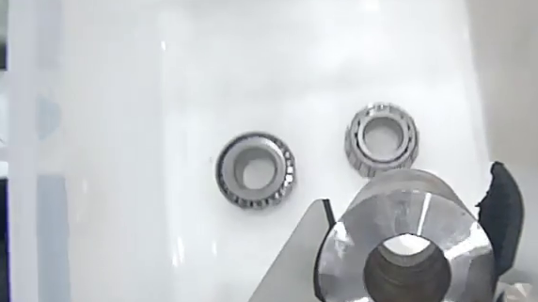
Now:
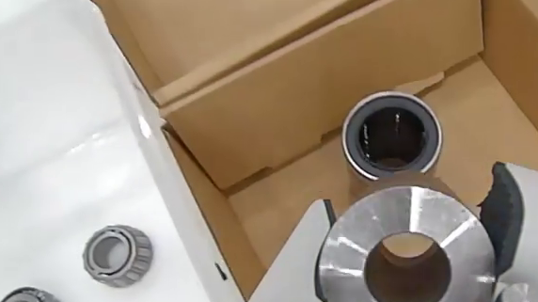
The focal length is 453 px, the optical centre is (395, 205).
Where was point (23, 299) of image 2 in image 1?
[265, 147]
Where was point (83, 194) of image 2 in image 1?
[354, 50]
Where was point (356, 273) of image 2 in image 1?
moved
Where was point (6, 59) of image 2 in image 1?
out of view
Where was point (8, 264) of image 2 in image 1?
[254, 97]
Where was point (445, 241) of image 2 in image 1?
moved
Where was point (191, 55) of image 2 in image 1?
out of view
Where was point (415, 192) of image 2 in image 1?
moved
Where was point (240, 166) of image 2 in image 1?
out of view
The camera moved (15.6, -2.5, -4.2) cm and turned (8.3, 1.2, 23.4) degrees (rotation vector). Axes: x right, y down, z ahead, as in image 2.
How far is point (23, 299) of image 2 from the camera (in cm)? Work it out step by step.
Same point in image 1: (265, 147)
Lens distortion: too large to triangulate
Depth by eye ≈ 26.1 cm
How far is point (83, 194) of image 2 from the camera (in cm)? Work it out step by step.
Same point in image 1: (354, 50)
Lens distortion: too large to triangulate
Depth by eye ≈ 29.6 cm
